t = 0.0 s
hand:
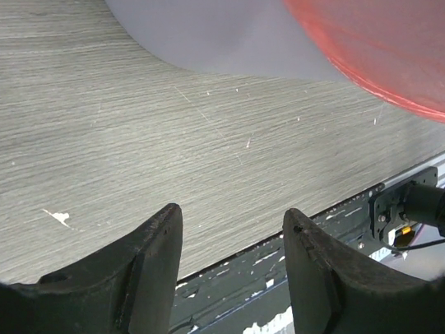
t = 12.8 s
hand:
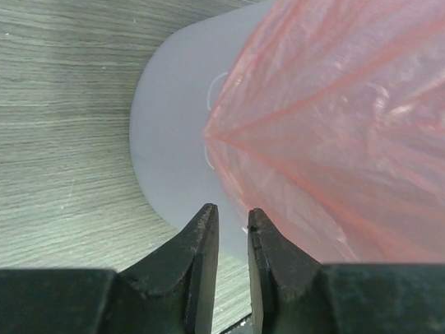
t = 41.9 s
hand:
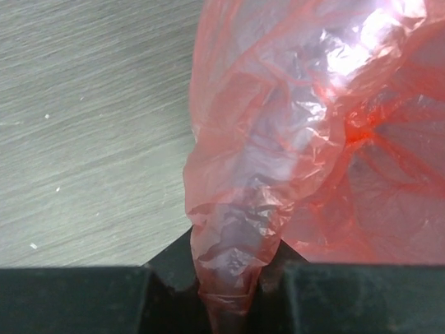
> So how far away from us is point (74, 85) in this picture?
About 33.4 centimeters.
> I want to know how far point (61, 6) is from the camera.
Somewhere near 31.4 centimeters.
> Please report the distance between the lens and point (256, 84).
About 8.5 centimeters.
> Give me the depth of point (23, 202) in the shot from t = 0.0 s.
Around 26.6 centimeters.
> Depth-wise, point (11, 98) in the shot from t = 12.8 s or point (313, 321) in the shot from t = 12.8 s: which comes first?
Point (313, 321) in the shot from t = 12.8 s is nearer.
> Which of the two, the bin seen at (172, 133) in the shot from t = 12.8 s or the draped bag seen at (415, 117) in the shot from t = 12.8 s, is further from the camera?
It would be the bin.
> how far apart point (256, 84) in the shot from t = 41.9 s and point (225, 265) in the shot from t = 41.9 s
Roughly 4.3 centimeters in a straight line.
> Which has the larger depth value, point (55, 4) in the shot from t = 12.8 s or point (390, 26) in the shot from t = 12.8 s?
The farther one is point (55, 4) in the shot from t = 12.8 s.
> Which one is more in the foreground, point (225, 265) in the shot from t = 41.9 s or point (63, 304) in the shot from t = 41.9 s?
Closer: point (63, 304) in the shot from t = 41.9 s
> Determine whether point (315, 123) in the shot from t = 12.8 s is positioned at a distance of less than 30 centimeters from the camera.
yes
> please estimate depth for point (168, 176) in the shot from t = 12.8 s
I'd estimate 23.5 centimeters.
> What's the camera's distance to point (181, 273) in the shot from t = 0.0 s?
Looks like 35.4 centimeters.
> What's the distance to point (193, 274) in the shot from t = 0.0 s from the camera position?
Maybe 36.4 centimeters.
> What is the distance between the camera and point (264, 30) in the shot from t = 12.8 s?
Its depth is about 17.4 centimeters.
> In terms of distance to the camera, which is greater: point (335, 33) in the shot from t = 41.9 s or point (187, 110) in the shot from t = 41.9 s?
Point (187, 110) in the shot from t = 41.9 s is farther.
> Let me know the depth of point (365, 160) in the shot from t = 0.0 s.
Looks like 50.4 centimeters.
